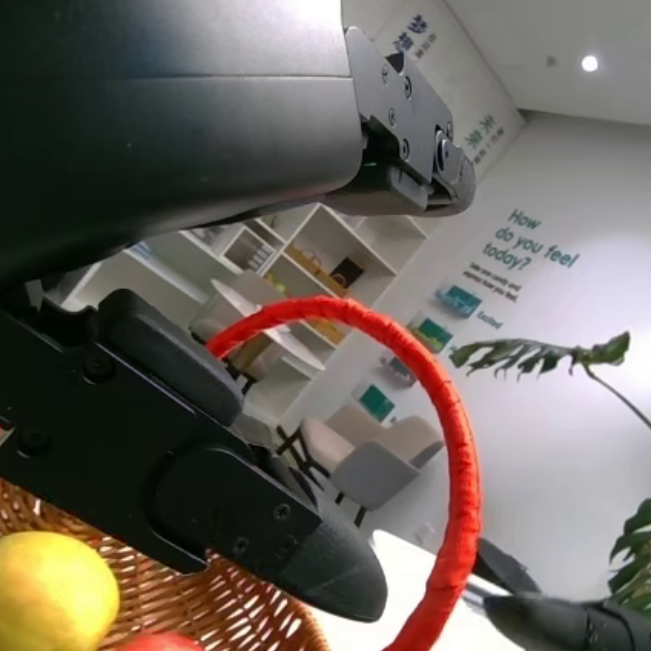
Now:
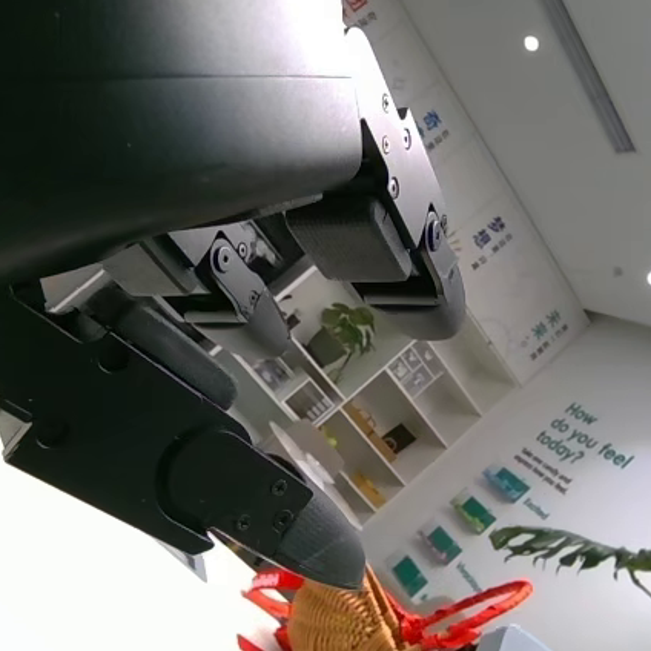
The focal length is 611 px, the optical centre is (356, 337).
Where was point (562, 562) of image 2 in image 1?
[522, 369]
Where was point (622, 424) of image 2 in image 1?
[565, 224]
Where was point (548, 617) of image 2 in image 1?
[511, 417]
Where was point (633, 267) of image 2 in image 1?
[567, 55]
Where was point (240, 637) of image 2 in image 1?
hidden
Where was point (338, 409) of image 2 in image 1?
[280, 253]
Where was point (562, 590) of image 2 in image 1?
[522, 391]
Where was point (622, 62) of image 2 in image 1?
out of view
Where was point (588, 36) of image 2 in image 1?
out of view
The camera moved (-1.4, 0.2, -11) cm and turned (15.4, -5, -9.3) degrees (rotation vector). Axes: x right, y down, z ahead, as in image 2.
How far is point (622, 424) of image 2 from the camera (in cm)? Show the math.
In image 1: (565, 224)
Lens distortion: small
Without the rotation = (565, 224) rotated by (-15.4, 5, 9.3) degrees = (628, 429)
Parallax in x = 628 - 622 = 6 px, too small to triangulate
Estimated depth ≈ 352.5 cm
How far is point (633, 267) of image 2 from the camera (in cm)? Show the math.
In image 1: (567, 55)
Lens distortion: small
Without the rotation = (567, 55) rotated by (-15.4, 5, 9.3) degrees = (639, 268)
Parallax in x = 639 - 633 = 6 px, too small to triangulate
Estimated depth ≈ 360.5 cm
